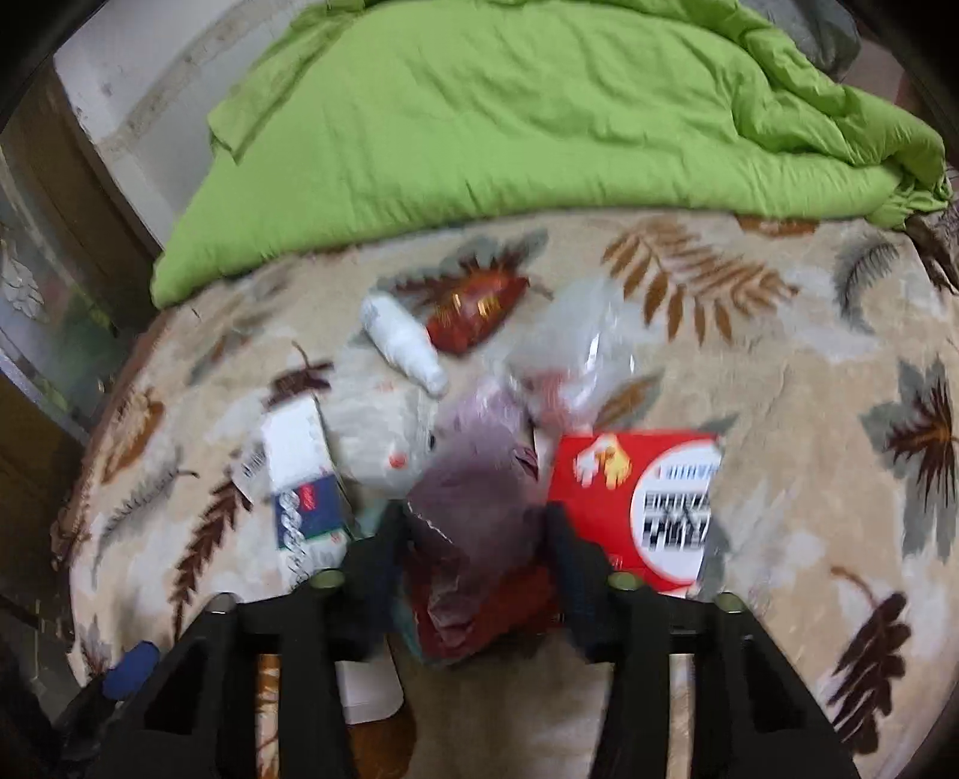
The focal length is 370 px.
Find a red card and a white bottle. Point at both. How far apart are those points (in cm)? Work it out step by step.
Red card: pixel (648, 503), depth ≈ 11.8 cm
White bottle: pixel (401, 341), depth ≈ 20.8 cm
Difference in the image plane ≈ 12.7 cm
Depth difference = 20.8 − 11.8 = 9.0 cm
Straight-line distance = √(difference in the image plane² + depth difference²) = √(12.7² + 9.0²) = 15.6 cm
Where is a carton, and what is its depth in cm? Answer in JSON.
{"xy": [299, 474], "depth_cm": 15.4}
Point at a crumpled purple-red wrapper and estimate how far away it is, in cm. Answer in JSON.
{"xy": [473, 509], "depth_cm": 10.3}
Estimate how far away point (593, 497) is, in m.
0.128
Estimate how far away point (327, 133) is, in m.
0.308
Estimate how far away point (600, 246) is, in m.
0.249
